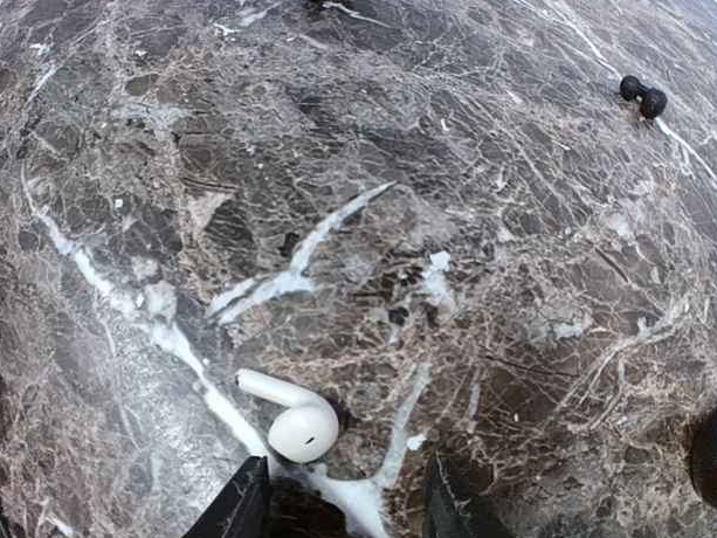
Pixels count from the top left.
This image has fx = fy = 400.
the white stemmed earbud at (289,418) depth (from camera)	91 mm
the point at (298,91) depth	150 mm
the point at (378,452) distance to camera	100 mm
